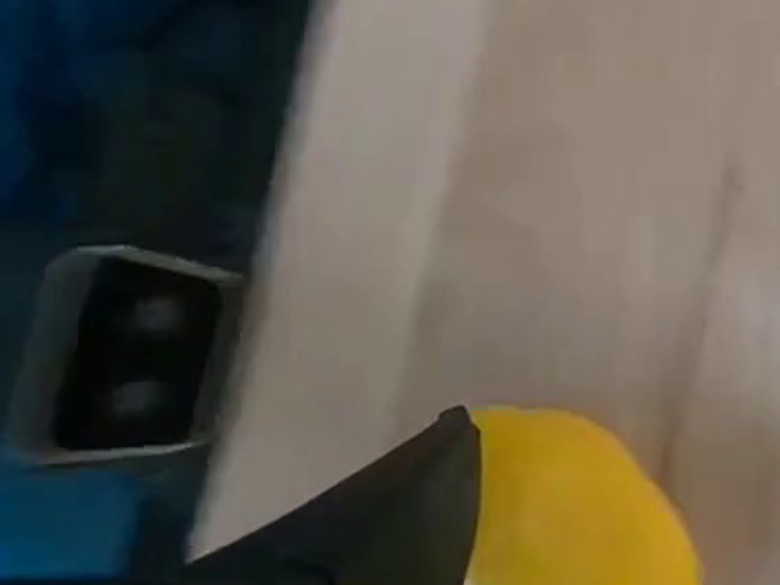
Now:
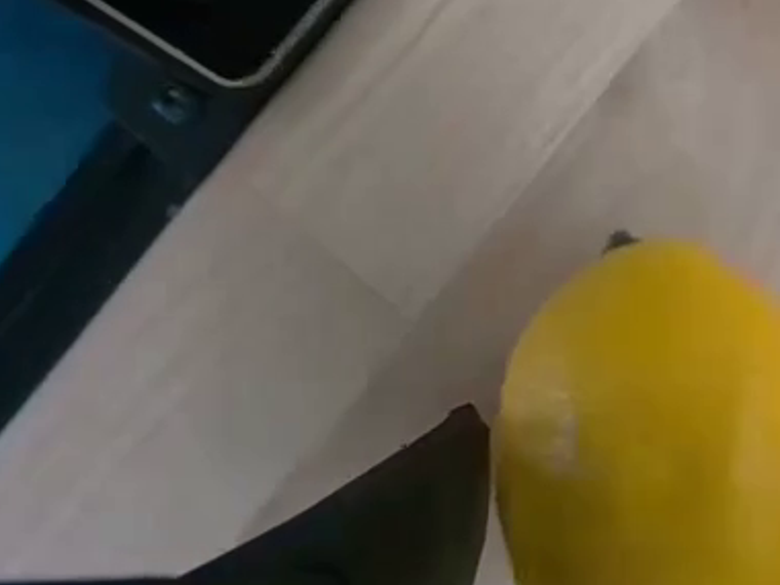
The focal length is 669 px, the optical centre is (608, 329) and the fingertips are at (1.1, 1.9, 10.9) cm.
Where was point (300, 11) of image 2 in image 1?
[199, 381]
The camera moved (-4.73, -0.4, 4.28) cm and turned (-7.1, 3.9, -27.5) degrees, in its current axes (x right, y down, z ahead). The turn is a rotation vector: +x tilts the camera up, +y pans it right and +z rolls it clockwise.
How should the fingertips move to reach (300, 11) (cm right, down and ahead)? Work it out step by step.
In image 1: (199, 381)
Lens distortion: small
With the camera's turn undone = (199, 381) rotated by (7.1, -3.9, 27.5) degrees = (172, 83)
Disparity in x = 172 − 300 = -128 px
Pixels from centre = 172 − 608 = -436 px
Depth = (focal length × move right − pixels from centre × move ahead) ÷ disparity = (669 × (-4.73) − (-436) × 4.28) ÷ (-128) = (-3164.37 − (-1866.08)) ÷ (-128) = -1298.29 ÷ (-128) = 10.1 cm
Right of the camera = (x − centre x) × depth ÷ focal length = (300 − 608) × 10.1 ÷ 669 = -4.6 cm
Down from the camera = (y − centre y) × depth ÷ focal length = (11 − 329) × 10.1 ÷ 669 = -4.8 cm
From the fingertips = (right, down, depth) − fingertips = (-4.6, -4.8, 10.1) − (1.1, 1.9, 10.9) = (-5.7, -6.7, -0.8) cm
Is that point where the fingertips would close? no
